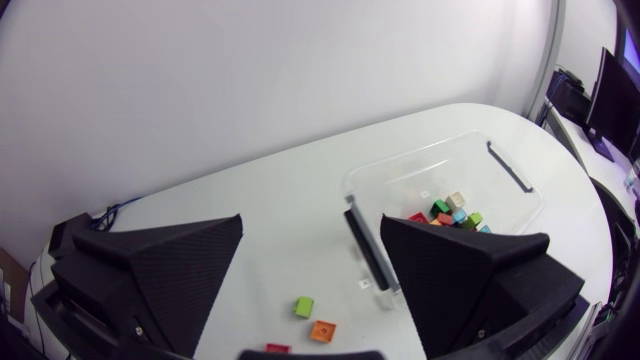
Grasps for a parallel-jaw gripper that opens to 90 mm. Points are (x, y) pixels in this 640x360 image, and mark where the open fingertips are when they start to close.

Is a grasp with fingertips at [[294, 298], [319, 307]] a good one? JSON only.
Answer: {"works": true}

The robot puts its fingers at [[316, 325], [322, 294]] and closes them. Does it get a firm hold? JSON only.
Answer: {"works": false, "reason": "slips"}

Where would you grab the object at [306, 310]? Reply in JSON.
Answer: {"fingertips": [[291, 305], [319, 310]]}

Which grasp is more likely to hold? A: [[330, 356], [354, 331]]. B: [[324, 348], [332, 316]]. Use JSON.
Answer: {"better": "B", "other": "misses"}

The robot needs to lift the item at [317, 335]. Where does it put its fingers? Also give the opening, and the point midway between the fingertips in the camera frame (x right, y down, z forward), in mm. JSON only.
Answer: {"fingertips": [[317, 351], [330, 311]], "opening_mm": 70, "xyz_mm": [20, 255, 274]}

